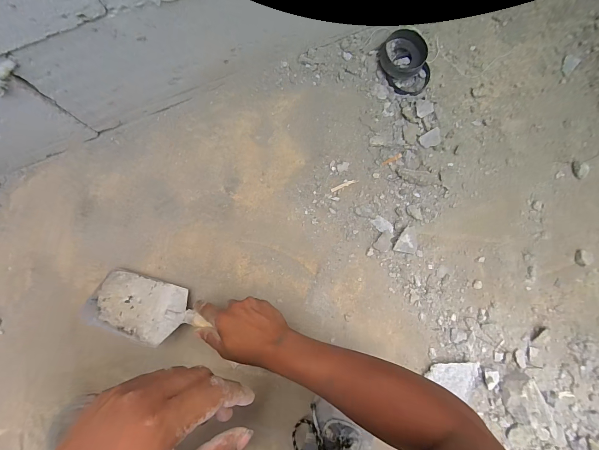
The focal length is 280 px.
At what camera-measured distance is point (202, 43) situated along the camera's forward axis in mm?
416

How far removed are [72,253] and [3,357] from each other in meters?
0.207

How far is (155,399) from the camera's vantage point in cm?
17.7

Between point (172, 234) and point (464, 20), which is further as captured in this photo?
point (464, 20)

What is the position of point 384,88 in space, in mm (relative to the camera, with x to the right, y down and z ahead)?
(169, -271, 560)

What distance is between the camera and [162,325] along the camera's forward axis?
44.0 centimetres

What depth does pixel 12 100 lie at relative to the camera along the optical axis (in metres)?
0.367

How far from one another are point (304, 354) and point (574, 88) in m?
0.799

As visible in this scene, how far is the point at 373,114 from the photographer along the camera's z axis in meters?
0.554

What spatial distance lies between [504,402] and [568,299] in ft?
0.795

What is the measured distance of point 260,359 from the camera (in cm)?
34.2

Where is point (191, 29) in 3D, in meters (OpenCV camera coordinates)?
(-0.148, -0.268, 0.387)

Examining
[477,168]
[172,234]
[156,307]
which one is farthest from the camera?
[477,168]

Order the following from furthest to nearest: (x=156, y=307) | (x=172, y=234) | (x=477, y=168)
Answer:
(x=477, y=168) > (x=172, y=234) > (x=156, y=307)

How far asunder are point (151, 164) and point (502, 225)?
68.3 centimetres

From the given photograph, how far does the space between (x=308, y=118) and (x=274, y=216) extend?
0.658 ft

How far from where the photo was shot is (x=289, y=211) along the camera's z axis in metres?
0.525

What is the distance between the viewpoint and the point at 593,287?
0.573 m

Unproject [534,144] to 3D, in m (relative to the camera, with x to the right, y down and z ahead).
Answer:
(0.493, -0.170, 0.594)

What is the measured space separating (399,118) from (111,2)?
0.474m

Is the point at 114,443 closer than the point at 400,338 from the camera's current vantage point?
Yes

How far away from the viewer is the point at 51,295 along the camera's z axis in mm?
484

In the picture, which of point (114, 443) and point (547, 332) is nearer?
point (114, 443)
